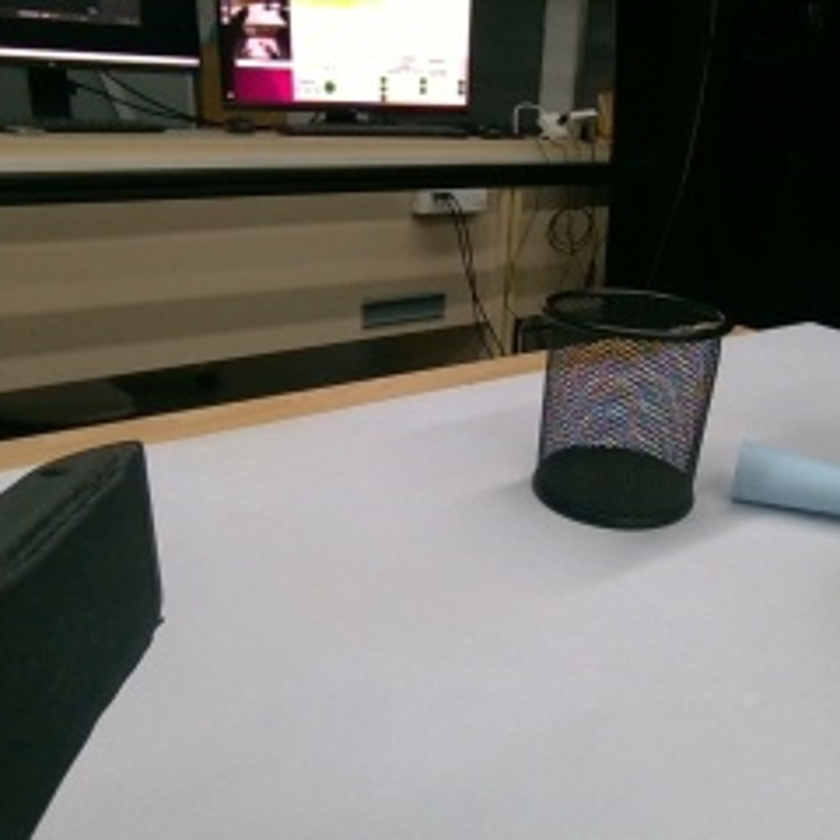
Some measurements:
Query: how wide would u say the cup at [624, 411] is
Roughly is fine.
Result: 8 centimetres
Query: What's the span of the cup at [624, 411] along its longest direction? Roughly is fine.
Result: 12 centimetres
Query: How far away from the viewer does the brush handle at [813, 477] sit? Roughly is fine.
Result: 38 centimetres
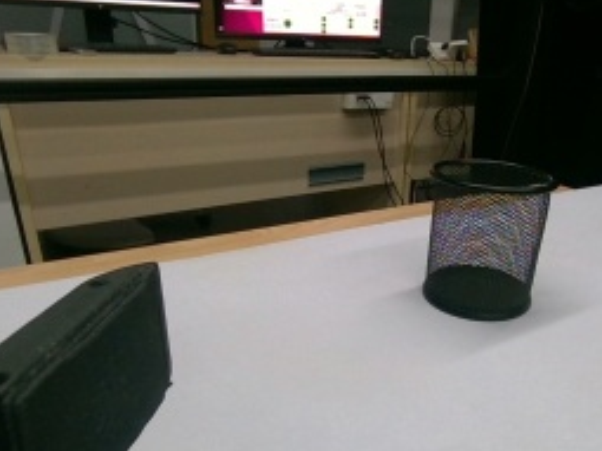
Query: how wide would u say the pen cup at [487, 239] is
Roughly is fine.
Result: 8 centimetres
Query: What's the span of the pen cup at [487, 239] along its longest direction? Roughly is fine.
Result: 13 centimetres
Query: How far away from the viewer does the pen cup at [487, 239] sit? Roughly is fine.
Result: 35 centimetres
